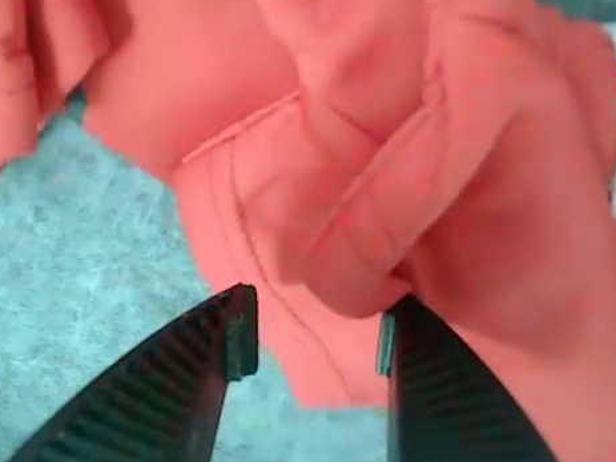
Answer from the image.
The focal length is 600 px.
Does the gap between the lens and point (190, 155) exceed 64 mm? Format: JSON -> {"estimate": true}
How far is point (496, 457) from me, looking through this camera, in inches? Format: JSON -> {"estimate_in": 3.3}
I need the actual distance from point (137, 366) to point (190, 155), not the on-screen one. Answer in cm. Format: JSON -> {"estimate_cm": 4.9}
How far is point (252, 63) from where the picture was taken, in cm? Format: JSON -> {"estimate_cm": 11.5}
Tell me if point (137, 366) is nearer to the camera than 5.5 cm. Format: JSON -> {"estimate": false}
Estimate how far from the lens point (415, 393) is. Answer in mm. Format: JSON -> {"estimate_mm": 97}
